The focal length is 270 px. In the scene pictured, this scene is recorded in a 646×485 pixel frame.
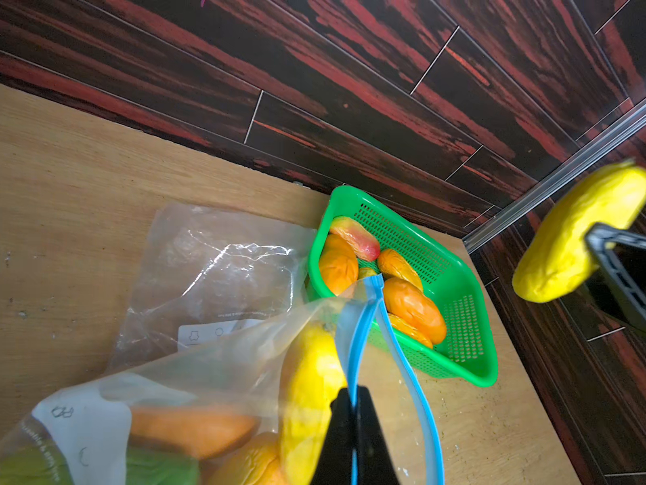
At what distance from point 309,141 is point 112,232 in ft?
1.10

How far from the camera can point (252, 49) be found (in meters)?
0.40

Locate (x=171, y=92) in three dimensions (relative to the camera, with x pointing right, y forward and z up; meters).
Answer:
(-0.226, 0.436, 0.211)

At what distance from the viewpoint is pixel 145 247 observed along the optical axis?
0.38m

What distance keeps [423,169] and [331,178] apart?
0.710 ft

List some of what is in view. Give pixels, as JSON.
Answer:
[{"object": "light blue zipper strip", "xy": [412, 378]}, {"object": "clear plastic zip-top bag", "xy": [223, 361]}]

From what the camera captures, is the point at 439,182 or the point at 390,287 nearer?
the point at 390,287

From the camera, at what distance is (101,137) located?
44.1cm

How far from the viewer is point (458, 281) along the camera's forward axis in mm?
568

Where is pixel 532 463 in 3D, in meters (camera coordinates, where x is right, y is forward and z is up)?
(0.406, 0.482, -0.401)

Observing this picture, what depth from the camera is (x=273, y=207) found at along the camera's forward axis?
0.53m

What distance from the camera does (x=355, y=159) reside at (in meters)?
0.57

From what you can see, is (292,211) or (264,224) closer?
(264,224)

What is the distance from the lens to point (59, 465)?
0.692 ft

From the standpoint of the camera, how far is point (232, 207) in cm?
48.5

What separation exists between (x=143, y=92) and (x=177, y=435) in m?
0.43

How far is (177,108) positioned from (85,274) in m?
0.27

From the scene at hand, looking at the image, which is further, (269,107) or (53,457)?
(269,107)
